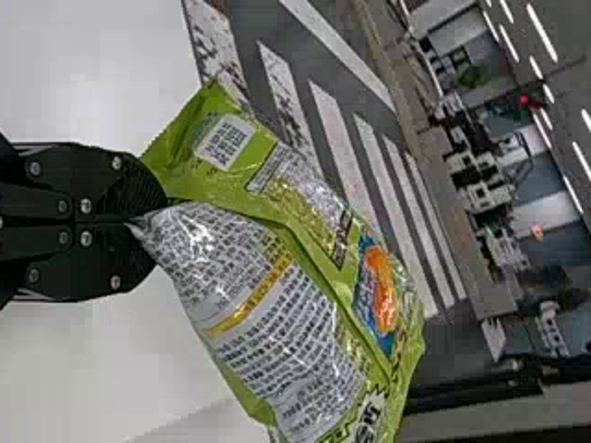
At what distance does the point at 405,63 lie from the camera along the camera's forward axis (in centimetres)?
728.2

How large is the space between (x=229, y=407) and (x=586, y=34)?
6.933 m

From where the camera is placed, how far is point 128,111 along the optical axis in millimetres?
496

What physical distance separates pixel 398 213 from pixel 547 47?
19.351 feet

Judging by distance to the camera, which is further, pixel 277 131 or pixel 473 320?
pixel 473 320

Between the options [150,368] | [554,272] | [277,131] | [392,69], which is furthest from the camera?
[554,272]

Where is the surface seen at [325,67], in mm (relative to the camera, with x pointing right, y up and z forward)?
(309, 1578, 4093)

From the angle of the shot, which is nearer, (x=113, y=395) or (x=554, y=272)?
(x=113, y=395)

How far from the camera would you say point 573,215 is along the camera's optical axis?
1198.0cm

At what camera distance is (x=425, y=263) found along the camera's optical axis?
4522 mm

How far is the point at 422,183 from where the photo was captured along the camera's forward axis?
20.106ft

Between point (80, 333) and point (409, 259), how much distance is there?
154.01 inches

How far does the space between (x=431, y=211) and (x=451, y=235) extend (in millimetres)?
875

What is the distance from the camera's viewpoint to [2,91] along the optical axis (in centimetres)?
37.2

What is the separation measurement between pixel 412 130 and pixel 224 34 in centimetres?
458.4

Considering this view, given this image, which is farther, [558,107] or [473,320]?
[558,107]

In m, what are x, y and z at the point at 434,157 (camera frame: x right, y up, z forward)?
(2.380, 1.090, 6.875)

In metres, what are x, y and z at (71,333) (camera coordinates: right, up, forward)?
(-0.201, -0.100, 0.355)

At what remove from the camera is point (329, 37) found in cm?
470.4

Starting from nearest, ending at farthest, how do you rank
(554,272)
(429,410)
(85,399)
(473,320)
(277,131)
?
1. (85,399)
2. (429,410)
3. (277,131)
4. (473,320)
5. (554,272)

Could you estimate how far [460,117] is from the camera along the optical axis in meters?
8.656

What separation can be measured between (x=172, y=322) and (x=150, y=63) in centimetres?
36.9

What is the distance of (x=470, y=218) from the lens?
900.2cm
